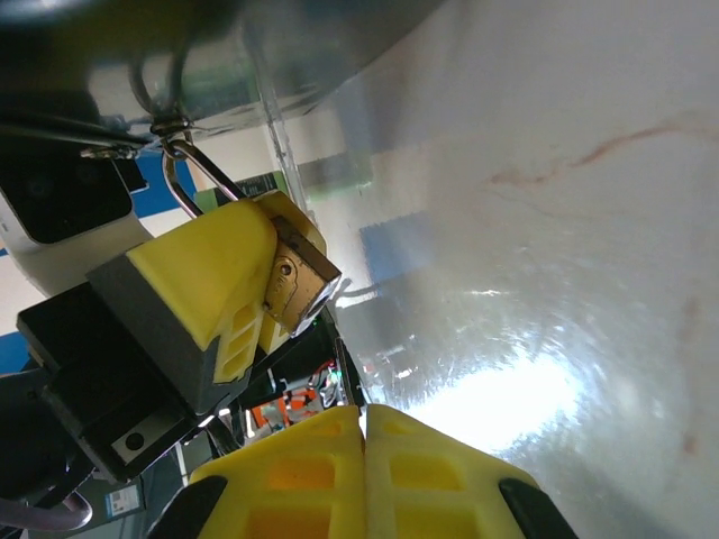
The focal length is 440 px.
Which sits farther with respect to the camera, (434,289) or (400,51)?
(434,289)

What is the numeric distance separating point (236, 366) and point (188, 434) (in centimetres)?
4.9

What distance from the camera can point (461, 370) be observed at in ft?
0.38

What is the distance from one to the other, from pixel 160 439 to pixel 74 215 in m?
0.09

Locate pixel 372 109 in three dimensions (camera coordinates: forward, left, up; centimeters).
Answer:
(12.0, -0.4, 4.4)

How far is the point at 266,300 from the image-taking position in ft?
0.43

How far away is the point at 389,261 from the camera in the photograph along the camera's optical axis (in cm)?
15.6

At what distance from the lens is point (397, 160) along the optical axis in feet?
0.37

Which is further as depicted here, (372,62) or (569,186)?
(372,62)

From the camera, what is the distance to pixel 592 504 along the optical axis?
7.1 cm

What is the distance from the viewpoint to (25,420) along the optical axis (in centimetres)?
18.7

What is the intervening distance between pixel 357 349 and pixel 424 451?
0.26 meters

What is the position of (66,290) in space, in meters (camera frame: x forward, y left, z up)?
(0.152, 0.101, -0.007)

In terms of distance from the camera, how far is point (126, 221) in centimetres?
18.2

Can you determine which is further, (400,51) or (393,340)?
(393,340)

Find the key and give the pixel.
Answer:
(346, 366)

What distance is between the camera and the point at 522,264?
69 millimetres

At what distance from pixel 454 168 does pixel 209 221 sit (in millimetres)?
70
